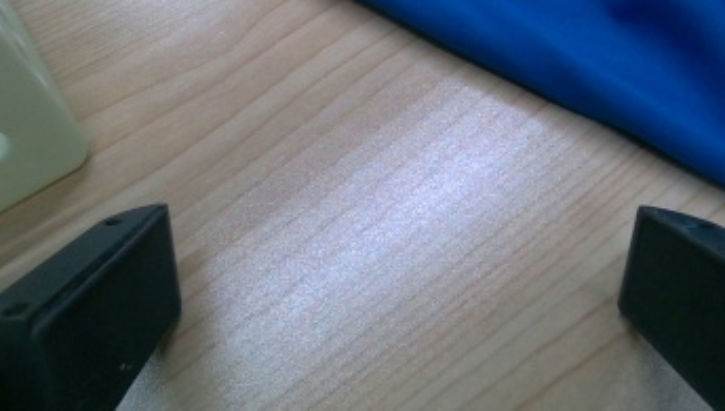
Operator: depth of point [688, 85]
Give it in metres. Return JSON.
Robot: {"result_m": 0.120}
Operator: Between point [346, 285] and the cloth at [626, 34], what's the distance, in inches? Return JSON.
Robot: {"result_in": 4.2}
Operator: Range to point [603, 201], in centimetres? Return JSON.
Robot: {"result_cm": 10.8}
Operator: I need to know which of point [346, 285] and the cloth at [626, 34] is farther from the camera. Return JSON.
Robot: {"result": "cloth at [626, 34]"}
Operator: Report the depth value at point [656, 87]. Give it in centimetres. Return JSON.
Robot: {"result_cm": 12.0}
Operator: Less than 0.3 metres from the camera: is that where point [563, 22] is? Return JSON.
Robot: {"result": true}
